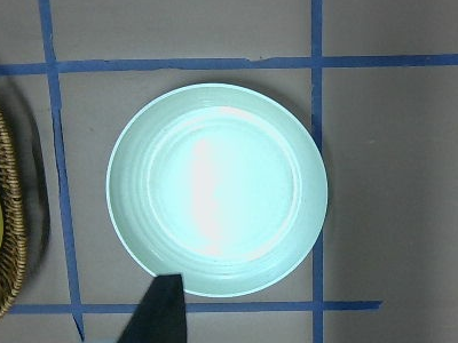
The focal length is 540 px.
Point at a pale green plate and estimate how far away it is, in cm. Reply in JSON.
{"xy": [216, 177], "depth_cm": 48.8}
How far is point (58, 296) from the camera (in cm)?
52.1
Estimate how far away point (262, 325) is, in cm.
52.8
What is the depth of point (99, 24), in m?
0.467
